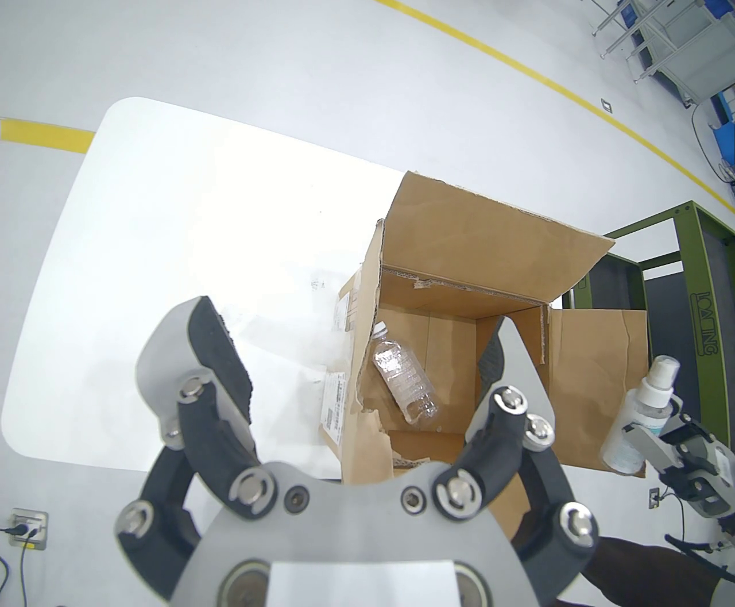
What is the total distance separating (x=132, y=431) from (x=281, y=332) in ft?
0.818

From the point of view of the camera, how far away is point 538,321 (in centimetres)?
42.5

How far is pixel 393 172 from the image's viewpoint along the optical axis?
568mm

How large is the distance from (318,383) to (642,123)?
3.705 metres

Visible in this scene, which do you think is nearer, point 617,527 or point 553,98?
point 617,527

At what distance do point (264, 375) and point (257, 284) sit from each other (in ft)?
0.486

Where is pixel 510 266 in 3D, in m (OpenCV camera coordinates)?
(0.202, -0.052, 0.358)

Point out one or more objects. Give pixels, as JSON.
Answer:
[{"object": "clear plastic bottle", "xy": [402, 379]}, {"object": "green metal cart", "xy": [688, 287]}]

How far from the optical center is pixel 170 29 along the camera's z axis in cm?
109.1

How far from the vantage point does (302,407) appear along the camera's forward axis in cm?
44.4

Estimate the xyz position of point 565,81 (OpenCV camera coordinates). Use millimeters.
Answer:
(1605, -1723, 1934)

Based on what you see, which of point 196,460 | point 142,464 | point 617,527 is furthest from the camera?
point 617,527

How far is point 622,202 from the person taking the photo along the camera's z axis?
1866 millimetres

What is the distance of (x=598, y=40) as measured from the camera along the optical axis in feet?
7.554

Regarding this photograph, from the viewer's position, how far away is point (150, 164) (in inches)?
17.15

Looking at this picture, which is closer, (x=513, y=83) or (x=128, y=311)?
(x=128, y=311)

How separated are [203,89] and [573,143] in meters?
2.287

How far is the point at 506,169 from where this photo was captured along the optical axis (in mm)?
1550
